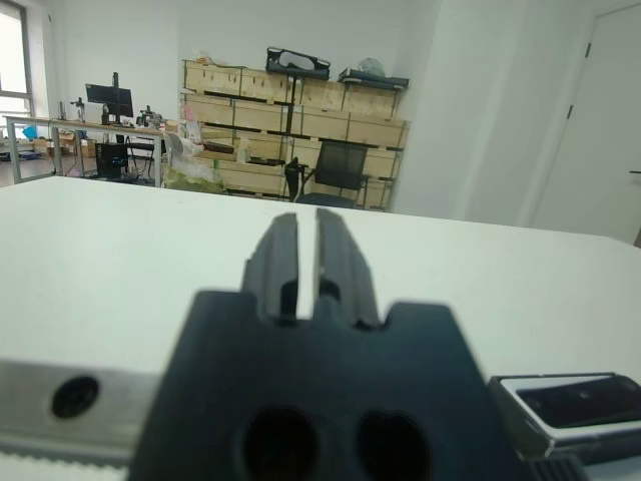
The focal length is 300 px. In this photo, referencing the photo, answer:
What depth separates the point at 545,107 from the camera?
2104 millimetres

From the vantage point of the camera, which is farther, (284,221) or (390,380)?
(284,221)

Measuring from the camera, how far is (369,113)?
285.2 centimetres

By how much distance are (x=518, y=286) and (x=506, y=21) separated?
2.759 m

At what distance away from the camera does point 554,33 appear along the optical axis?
1.986 m

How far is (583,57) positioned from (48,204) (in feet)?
9.685

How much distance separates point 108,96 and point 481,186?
358.6 centimetres

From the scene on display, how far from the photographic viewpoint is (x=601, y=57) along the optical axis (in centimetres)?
177.3

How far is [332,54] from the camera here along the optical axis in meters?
2.923

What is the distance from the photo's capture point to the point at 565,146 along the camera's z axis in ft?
6.647

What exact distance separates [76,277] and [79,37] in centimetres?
487.3

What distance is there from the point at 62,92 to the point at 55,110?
0.814 ft

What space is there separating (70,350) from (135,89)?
4.414m

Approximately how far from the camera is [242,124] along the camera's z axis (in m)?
3.010

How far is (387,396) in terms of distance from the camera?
0.046 m

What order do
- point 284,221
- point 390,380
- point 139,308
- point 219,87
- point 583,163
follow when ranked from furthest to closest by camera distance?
1. point 219,87
2. point 583,163
3. point 139,308
4. point 284,221
5. point 390,380

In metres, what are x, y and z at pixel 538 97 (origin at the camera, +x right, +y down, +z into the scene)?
(1.694, -1.056, 2.116)

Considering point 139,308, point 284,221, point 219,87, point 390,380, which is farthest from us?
point 219,87

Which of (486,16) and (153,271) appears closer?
(153,271)

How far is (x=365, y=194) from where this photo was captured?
2.917m

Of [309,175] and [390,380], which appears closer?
[390,380]

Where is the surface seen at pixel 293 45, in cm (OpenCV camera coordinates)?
(-11.6, -194.5, 290.7)

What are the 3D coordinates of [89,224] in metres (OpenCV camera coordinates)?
(-0.295, -0.024, 0.402)
